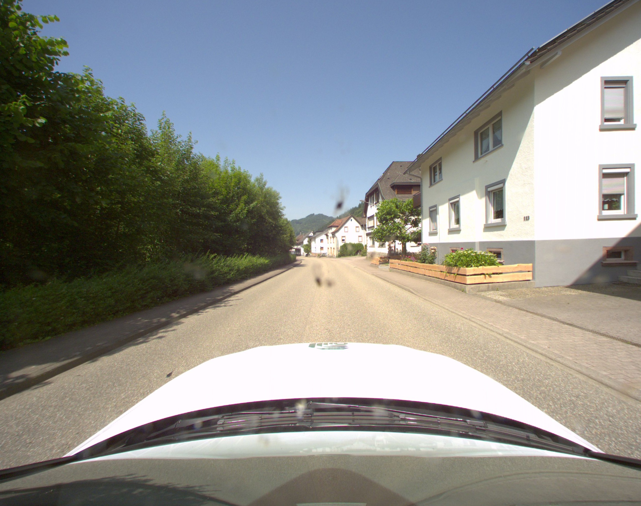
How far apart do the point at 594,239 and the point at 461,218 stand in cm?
482

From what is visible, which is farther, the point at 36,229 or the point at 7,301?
the point at 36,229

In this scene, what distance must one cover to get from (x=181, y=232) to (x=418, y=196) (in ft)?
53.7

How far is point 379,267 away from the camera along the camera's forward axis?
69.3 feet

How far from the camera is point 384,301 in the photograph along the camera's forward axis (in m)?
7.51

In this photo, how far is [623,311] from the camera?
209 inches

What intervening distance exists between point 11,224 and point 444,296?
13.4 metres

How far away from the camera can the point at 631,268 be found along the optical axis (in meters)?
8.08

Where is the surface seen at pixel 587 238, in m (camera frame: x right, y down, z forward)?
(8.85, -0.45, 8.08)

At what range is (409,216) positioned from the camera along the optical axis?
22.3 m

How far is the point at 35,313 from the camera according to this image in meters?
4.47

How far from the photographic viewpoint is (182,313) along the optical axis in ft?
21.5

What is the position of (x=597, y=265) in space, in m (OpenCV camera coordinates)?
(9.22, 0.48, 8.11)

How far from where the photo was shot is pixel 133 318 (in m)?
6.07

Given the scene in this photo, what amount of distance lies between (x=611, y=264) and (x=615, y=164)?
131 inches

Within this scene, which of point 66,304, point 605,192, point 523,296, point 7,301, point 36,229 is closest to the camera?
point 7,301

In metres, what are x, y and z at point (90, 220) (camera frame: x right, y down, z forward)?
(-7.80, -1.01, 7.97)

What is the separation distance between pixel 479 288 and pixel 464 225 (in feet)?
16.3

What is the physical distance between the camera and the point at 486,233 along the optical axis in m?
10.6

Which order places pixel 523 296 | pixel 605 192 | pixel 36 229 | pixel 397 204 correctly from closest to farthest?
pixel 523 296 < pixel 36 229 < pixel 605 192 < pixel 397 204

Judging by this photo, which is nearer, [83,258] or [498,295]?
[498,295]

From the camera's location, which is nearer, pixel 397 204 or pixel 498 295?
pixel 498 295

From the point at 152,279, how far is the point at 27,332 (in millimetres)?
3008
